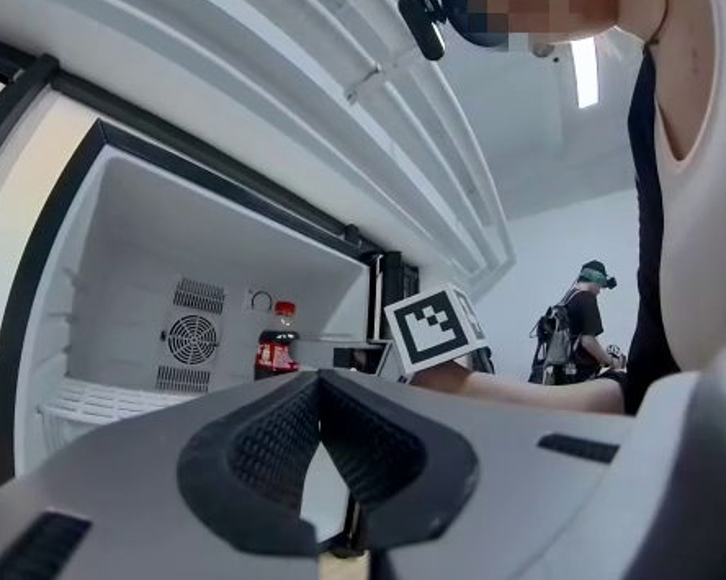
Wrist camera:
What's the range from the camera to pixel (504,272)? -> 264.5 cm
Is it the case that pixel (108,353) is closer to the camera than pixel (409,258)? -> yes
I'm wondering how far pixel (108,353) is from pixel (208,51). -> 98.2 cm
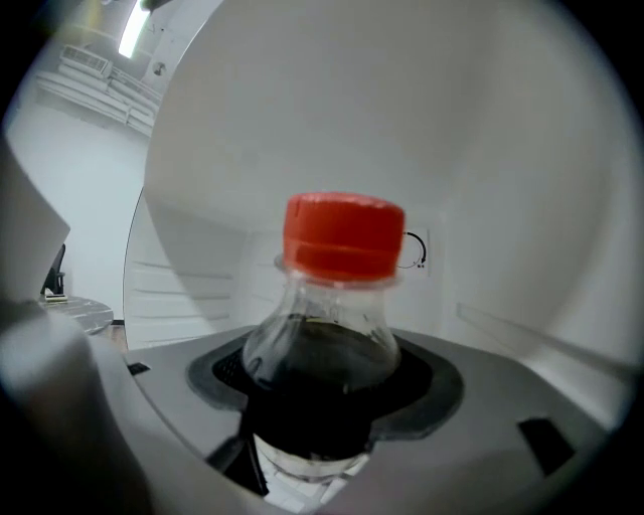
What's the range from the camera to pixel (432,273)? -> 13.8 cm
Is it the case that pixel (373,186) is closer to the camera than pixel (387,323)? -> yes
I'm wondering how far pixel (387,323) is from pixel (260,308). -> 20.4 cm
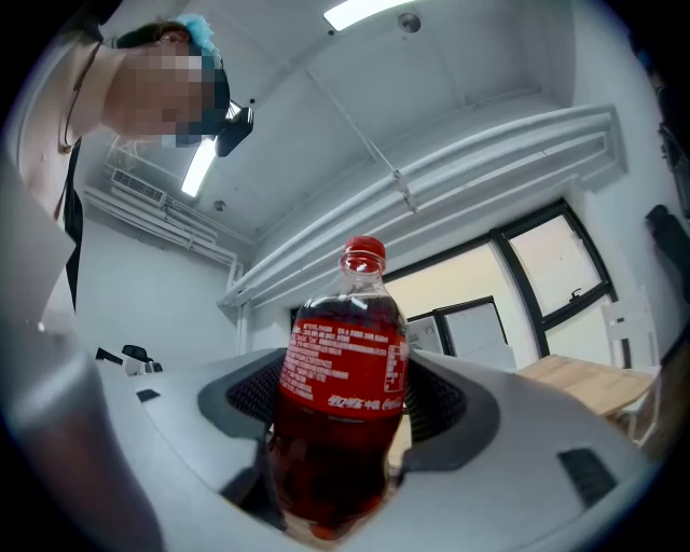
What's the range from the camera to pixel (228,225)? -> 255.2 cm
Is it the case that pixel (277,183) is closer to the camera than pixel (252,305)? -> yes
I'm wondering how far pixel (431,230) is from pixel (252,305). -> 275.2 cm
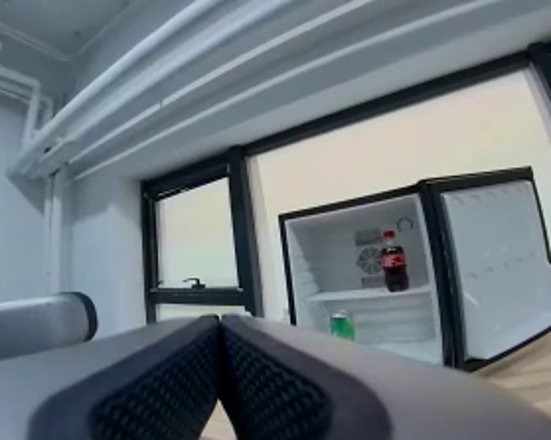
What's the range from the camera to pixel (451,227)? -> 65.4 cm
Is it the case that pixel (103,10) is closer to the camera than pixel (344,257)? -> no
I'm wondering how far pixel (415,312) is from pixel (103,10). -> 297.9 cm
